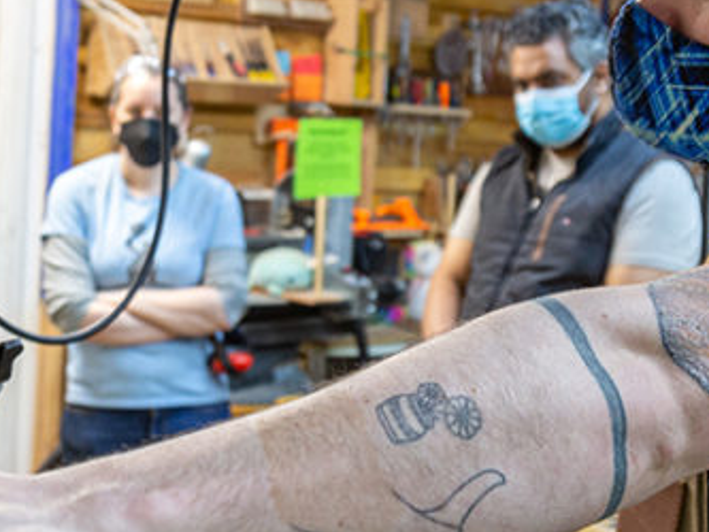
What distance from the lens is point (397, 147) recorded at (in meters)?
5.71

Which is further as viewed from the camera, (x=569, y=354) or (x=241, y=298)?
(x=241, y=298)

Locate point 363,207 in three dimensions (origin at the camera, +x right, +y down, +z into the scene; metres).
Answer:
(0.04, -0.25, 5.42)

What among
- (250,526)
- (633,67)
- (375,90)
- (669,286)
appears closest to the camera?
(250,526)

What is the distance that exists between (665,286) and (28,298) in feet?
12.9

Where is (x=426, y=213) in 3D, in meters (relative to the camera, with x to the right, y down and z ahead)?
(0.33, -0.24, 5.77)

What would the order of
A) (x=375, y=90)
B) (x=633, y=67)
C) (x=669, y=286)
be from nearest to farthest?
1. (x=669, y=286)
2. (x=633, y=67)
3. (x=375, y=90)

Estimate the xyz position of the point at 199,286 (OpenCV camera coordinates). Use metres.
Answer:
(-0.39, 0.05, 3.24)

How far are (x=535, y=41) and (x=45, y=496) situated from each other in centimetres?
249

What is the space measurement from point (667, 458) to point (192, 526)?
0.32 metres

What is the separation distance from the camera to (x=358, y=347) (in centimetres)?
429

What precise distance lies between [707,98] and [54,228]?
7.22 ft

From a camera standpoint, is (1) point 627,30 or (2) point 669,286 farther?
(1) point 627,30

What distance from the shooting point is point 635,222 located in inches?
110

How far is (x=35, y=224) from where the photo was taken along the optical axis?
14.9 ft

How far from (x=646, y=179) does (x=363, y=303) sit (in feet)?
6.26

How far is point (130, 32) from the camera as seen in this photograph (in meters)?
4.44

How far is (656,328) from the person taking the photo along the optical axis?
842mm

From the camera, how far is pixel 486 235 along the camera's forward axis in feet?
10.1

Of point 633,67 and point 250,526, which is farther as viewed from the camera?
point 633,67

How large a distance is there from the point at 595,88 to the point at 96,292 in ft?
4.24

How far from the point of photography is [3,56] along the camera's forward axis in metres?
4.39

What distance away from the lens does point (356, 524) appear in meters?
0.76
